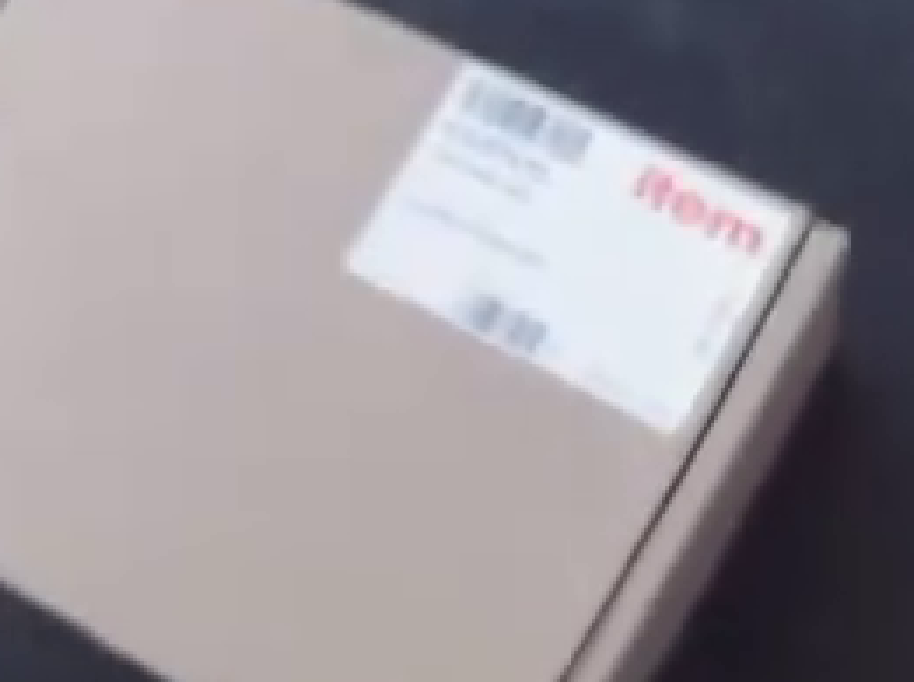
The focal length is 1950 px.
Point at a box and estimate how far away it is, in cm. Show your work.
Location: (288, 365)
Endpoints: (127, 657), (462, 58)
Span in the image = √((462 - 127)² + (657 - 58)²) = 686 px
True span ≈ 12.3 cm
Distance = focal length × true span / span in the image = 1950 × 12.3 / 686 = 35.0 cm
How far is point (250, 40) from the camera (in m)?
0.362
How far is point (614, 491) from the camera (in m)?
0.312
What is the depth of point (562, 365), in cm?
32.3
